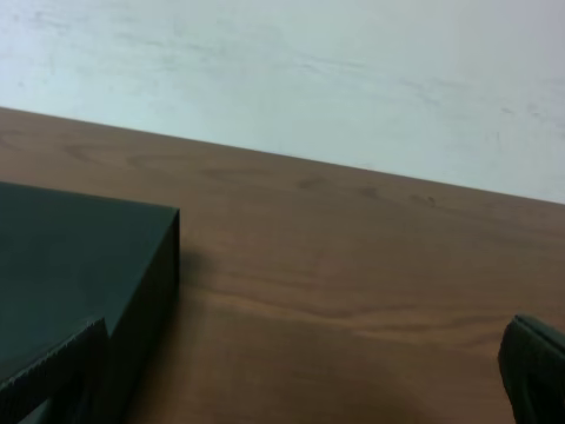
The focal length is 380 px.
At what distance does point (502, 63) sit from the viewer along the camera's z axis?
0.51 metres

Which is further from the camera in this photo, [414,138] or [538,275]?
[414,138]

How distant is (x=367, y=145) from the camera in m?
0.59

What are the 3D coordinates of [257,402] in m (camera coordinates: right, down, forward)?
(-0.017, 0.128, 0.258)

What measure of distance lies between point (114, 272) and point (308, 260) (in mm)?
212

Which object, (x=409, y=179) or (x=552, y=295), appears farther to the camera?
(x=409, y=179)

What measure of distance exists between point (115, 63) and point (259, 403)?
0.52 meters

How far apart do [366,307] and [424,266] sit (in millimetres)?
106

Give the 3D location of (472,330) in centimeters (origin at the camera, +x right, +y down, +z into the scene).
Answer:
(17.2, 10.7, 34.2)

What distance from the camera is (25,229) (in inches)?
9.77

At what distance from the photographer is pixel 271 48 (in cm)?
53.3

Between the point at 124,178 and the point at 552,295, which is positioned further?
the point at 124,178

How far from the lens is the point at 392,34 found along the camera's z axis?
0.51 meters

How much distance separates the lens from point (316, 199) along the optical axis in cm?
50.7

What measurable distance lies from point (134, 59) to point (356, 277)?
0.45m

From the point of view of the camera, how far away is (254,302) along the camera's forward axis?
335mm

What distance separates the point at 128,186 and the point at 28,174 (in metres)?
0.12

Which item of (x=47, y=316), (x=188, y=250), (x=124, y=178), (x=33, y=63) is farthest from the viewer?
(x=33, y=63)

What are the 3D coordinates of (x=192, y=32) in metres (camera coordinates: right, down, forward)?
(-0.126, -0.251, 0.533)

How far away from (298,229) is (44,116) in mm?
468

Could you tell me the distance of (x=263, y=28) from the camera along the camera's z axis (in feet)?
1.71

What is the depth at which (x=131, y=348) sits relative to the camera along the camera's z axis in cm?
9.0

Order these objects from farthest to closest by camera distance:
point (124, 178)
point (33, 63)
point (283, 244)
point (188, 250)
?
point (33, 63), point (124, 178), point (283, 244), point (188, 250)
